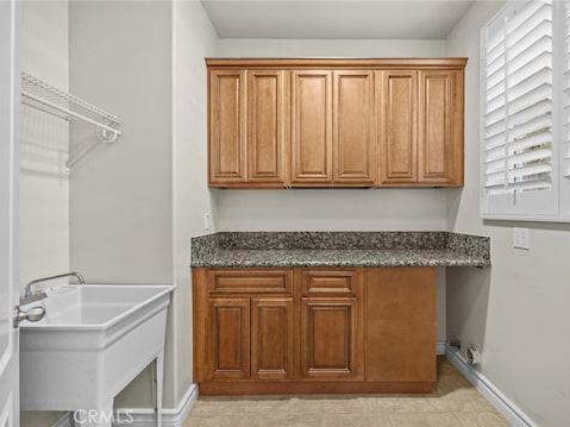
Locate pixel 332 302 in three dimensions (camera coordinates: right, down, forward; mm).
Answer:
(310, 576, 2569)

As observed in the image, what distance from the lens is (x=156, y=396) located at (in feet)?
7.03

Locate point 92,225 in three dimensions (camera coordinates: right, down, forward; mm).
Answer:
(-1053, 66, 2255)

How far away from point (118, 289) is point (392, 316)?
163 cm

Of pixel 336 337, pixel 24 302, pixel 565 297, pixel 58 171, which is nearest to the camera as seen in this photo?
pixel 24 302

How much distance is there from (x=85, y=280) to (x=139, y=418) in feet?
2.66

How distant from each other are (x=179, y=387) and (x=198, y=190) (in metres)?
1.20

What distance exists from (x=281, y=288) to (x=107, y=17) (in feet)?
6.08

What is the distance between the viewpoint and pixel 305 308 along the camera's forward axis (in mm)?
2582

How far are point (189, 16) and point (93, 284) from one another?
5.55ft

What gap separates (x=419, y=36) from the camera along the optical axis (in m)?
3.17

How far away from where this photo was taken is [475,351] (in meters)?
2.64

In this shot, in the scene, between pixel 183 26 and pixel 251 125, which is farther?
pixel 251 125

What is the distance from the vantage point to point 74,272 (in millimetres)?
2222

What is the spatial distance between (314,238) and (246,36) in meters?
1.72

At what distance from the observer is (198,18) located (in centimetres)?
269

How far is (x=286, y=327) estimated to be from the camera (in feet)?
8.49

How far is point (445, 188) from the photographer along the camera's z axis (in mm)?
3202

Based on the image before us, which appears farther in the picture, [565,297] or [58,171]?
[58,171]

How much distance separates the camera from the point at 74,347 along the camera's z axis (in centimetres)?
155

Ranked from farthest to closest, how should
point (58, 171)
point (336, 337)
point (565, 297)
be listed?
point (336, 337), point (58, 171), point (565, 297)

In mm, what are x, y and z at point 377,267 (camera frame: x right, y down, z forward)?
(594, 342, 2525)

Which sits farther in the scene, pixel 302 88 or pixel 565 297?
pixel 302 88
